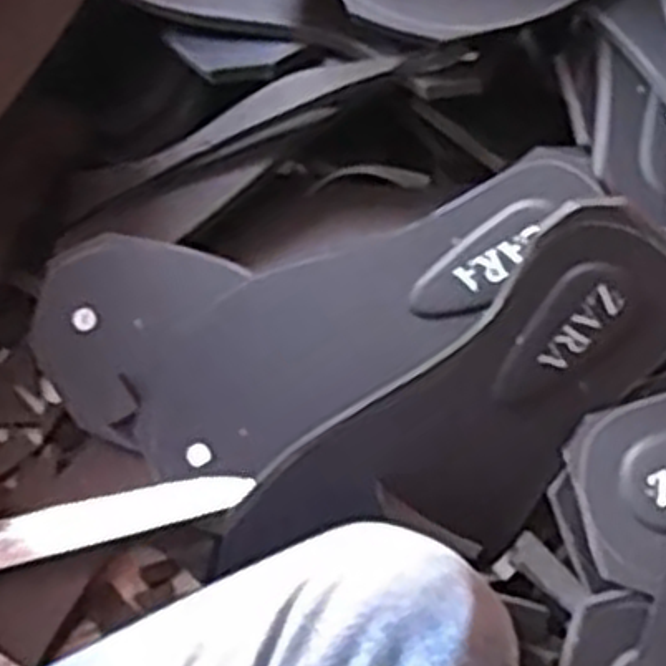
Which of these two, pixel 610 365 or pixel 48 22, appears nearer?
pixel 610 365

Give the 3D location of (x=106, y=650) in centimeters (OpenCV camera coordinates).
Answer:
(-8.7, 12.4, 46.4)

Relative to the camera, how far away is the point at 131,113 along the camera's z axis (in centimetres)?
63.2

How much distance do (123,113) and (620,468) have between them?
342 mm

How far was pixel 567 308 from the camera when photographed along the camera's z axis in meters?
0.461

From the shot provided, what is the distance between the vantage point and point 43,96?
2.036 ft

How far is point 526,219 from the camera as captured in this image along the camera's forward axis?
1.576 feet

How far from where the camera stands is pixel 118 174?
609 mm

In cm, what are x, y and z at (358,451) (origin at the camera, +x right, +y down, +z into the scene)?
(1.2, 5.2, 50.5)

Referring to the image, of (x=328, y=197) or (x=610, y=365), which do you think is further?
(x=328, y=197)

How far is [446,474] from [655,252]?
0.458 feet

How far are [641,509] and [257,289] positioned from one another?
20.2 cm

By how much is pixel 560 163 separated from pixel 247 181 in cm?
17.5

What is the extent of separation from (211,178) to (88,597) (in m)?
0.215

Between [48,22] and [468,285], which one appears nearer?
[468,285]

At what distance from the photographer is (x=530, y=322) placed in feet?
1.533

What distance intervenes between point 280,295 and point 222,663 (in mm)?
172

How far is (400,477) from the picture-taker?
506 millimetres

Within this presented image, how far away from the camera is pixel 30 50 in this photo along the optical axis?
57.2 centimetres

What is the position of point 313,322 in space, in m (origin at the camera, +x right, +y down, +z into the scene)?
(-0.008, -0.005, 0.522)

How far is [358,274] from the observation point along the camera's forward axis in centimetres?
51.3
